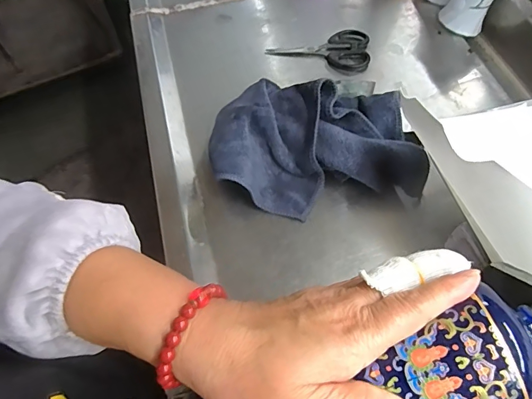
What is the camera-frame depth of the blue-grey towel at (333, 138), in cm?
42.0
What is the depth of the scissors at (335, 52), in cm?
54.1
